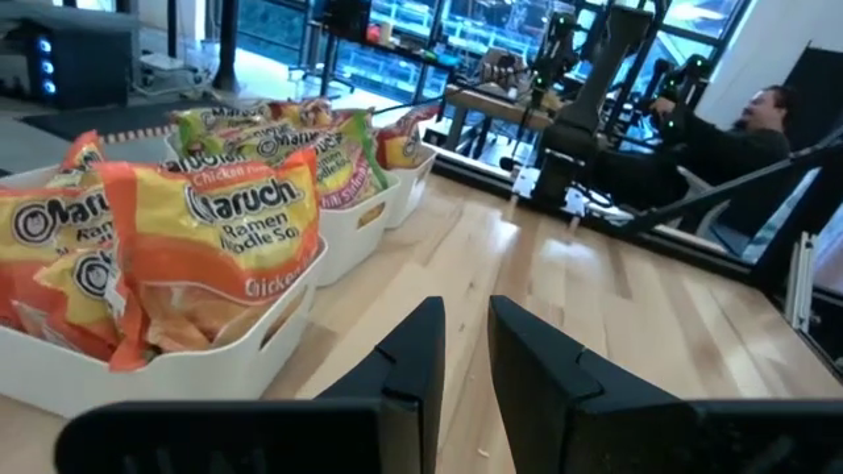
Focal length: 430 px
The lateral correction needed for the orange Maruchan packet near column 217, row 245 is to the left.
The remaining forward travel before the fingers are even with the orange Maruchan packet near column 217, row 245 is 9.5 cm.
